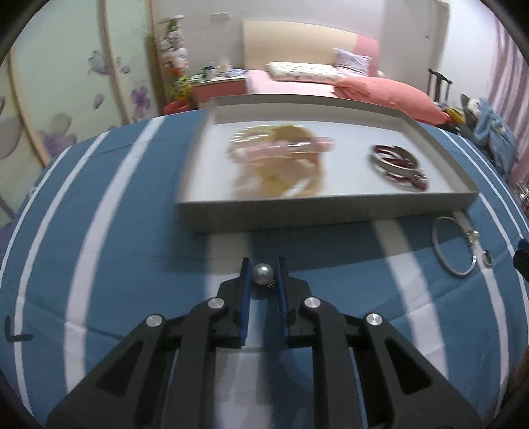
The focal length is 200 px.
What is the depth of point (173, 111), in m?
1.51
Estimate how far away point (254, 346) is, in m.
0.10
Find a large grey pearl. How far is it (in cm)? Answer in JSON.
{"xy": [261, 273], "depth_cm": 11.4}
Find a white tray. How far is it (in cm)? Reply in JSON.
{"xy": [223, 206], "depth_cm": 12.0}
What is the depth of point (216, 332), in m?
0.07
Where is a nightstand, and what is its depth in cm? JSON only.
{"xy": [219, 87], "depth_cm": 149.8}
